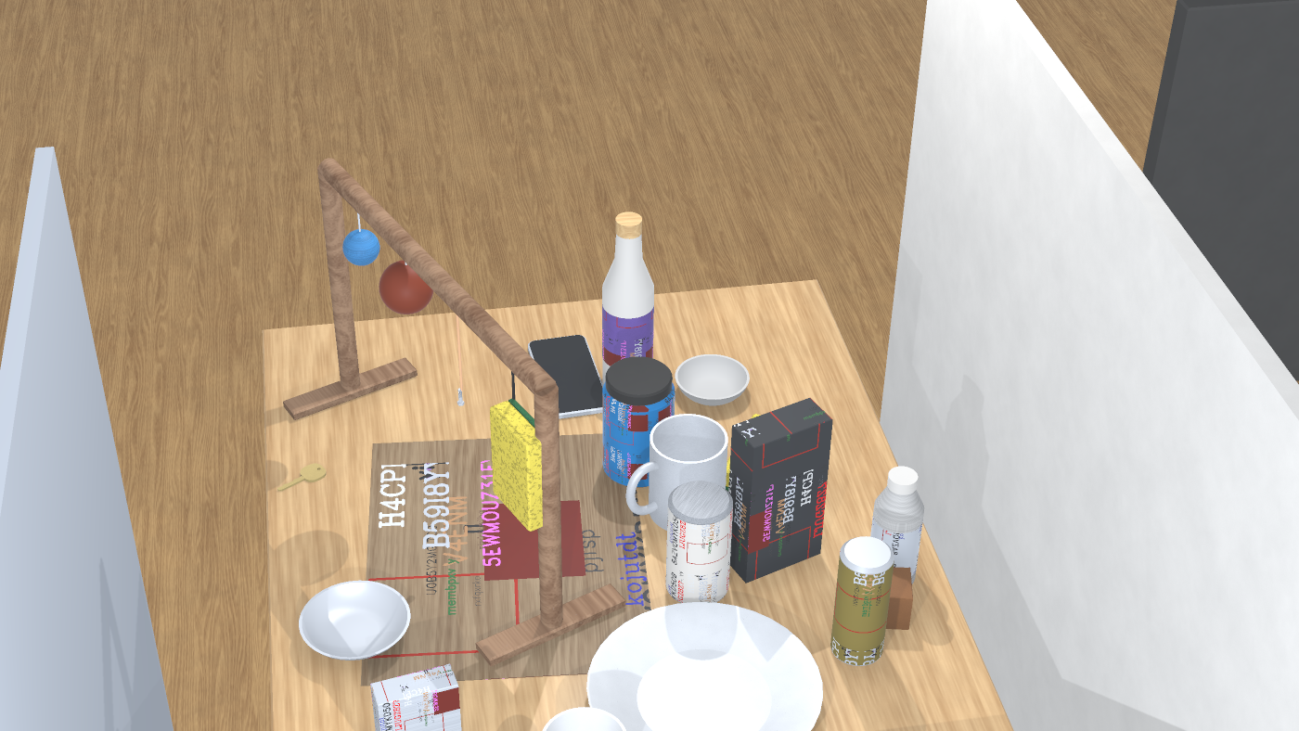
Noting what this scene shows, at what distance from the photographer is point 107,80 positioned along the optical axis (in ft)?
15.38

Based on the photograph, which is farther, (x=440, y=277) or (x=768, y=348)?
(x=768, y=348)

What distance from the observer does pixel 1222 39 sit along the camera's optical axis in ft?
10.64

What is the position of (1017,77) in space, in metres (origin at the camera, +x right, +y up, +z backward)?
(0.382, 0.299, -1.951)

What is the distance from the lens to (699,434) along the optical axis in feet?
6.73

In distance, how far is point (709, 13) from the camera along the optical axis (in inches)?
197.87

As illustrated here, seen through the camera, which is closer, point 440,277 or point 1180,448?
point 1180,448

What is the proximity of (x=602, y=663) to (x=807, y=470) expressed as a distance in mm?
288

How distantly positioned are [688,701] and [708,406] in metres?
0.47

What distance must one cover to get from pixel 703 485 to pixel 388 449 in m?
0.42

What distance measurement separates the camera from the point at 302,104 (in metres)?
4.61

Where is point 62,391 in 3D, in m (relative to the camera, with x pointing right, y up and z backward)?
(-0.635, -0.028, -2.035)

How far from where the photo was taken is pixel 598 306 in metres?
2.37

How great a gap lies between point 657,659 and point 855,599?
0.21 metres

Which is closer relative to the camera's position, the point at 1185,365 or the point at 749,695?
the point at 1185,365

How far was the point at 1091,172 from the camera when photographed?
178.0 cm

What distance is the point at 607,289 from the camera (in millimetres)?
2151
